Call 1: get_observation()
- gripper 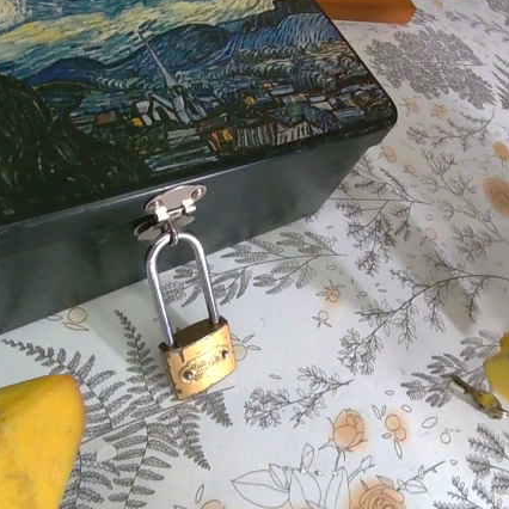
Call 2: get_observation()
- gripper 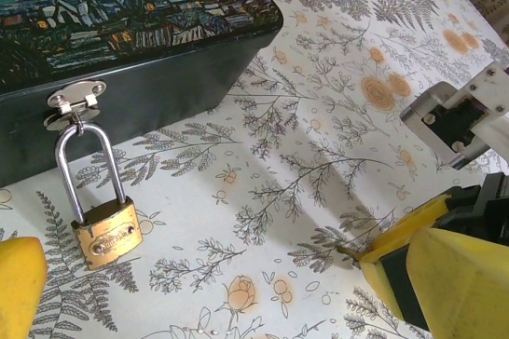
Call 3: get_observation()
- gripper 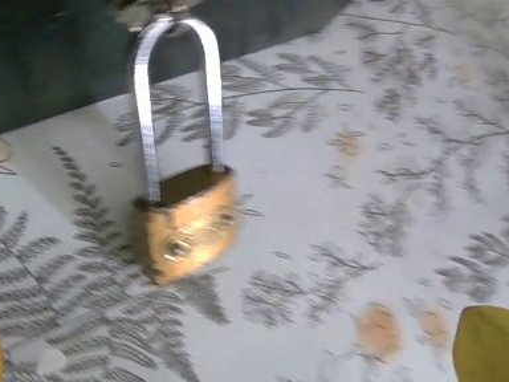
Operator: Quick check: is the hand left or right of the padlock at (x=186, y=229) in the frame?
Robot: right
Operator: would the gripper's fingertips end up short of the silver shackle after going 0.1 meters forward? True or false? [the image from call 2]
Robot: False
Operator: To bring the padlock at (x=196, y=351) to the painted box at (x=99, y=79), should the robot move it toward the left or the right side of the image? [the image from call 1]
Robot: left
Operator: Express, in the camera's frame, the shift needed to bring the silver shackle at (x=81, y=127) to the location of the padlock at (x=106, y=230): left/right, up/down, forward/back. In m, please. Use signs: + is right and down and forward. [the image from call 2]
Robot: +0.005, +0.049, +0.018
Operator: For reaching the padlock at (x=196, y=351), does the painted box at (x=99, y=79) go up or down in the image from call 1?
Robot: down
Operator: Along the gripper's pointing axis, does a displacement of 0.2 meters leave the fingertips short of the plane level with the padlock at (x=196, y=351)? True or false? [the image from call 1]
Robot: False
